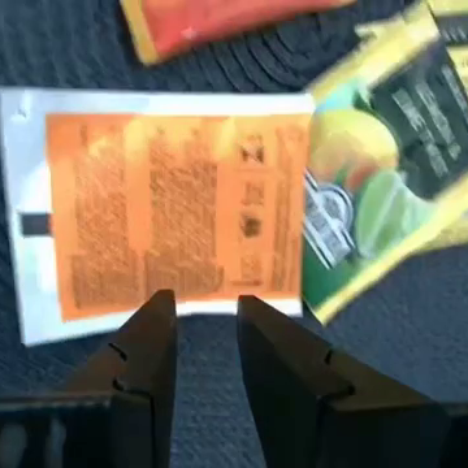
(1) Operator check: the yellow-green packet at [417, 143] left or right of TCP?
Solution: right
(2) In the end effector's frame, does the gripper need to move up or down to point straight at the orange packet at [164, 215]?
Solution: up
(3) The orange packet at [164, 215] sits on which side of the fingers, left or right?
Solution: left
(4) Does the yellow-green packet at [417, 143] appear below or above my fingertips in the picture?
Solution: above
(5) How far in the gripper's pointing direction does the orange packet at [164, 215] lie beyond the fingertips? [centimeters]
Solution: roughly 1.3 cm
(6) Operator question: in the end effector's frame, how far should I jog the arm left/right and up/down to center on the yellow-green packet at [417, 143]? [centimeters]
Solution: 6.4 cm right; 3.9 cm up
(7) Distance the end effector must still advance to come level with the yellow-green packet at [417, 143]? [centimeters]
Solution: roughly 3.2 cm
